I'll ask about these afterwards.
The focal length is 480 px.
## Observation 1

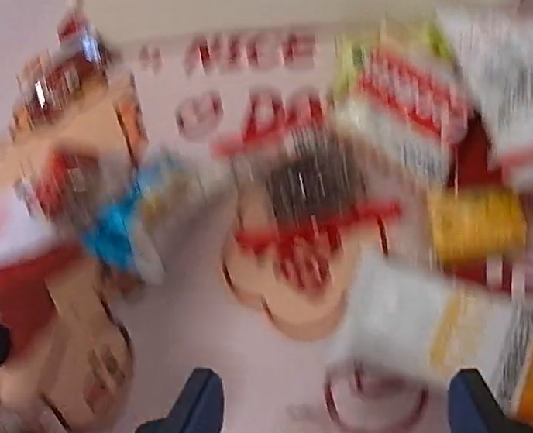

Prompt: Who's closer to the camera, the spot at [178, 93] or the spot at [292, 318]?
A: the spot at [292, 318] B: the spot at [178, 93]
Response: A

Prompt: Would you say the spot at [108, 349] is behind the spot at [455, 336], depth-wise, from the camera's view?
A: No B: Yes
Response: B

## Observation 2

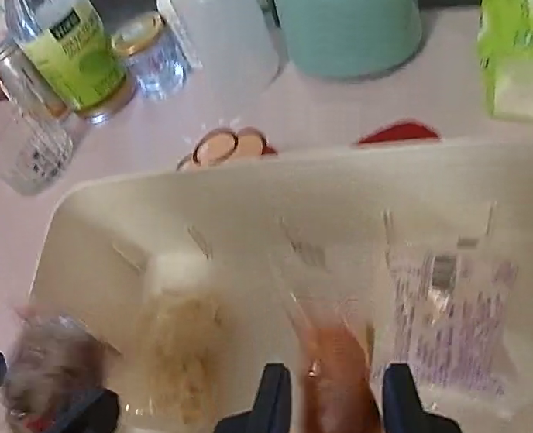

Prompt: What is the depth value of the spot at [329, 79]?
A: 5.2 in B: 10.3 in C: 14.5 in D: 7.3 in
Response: C

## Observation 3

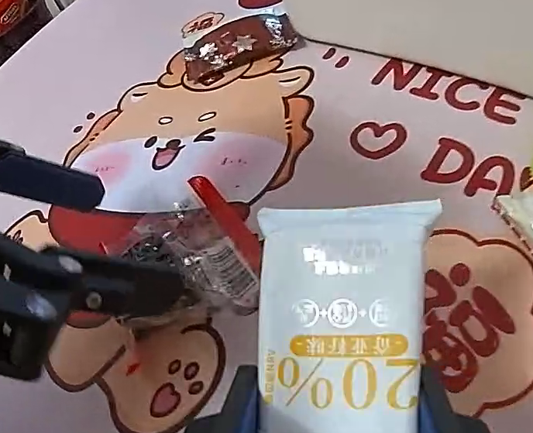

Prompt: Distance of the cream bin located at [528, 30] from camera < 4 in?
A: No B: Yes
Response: A

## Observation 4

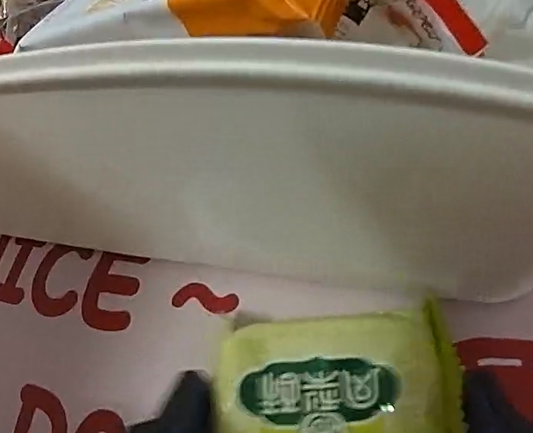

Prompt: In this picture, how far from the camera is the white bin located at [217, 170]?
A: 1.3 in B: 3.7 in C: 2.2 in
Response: B

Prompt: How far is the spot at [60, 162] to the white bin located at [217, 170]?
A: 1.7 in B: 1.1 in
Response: A

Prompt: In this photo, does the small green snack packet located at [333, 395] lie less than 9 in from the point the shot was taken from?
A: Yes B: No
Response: A

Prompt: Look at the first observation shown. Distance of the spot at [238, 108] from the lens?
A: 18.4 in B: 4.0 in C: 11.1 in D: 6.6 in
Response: C

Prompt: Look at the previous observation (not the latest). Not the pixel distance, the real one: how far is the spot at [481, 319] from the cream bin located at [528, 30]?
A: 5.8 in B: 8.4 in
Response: A

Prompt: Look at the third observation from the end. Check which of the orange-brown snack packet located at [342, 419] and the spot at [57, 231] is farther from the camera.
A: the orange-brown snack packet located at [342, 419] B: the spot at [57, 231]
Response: B

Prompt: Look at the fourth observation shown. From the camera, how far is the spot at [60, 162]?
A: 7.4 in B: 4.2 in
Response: B

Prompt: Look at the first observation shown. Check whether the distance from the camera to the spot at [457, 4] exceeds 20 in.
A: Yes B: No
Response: B

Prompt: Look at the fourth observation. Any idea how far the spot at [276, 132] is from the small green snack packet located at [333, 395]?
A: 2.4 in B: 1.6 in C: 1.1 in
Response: A

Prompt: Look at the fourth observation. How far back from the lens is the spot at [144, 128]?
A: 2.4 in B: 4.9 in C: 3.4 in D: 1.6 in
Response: C

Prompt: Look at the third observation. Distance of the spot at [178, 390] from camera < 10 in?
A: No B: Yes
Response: B

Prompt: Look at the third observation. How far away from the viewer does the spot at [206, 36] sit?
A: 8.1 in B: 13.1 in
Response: B

